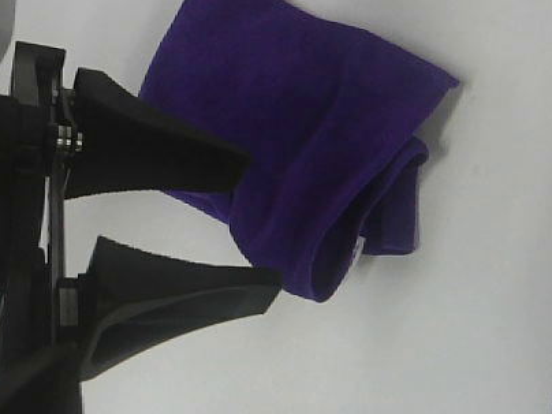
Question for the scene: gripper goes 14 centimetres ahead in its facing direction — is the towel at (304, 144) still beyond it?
yes
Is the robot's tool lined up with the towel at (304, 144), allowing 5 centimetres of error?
yes
